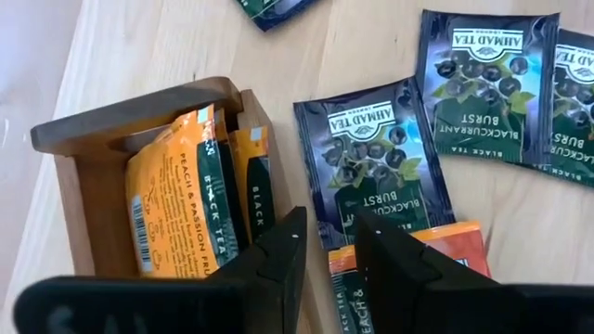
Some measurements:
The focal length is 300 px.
What about the barcode at <145, 253>, within 30 mm of the jaw tips? Yes or no?
Answer: no
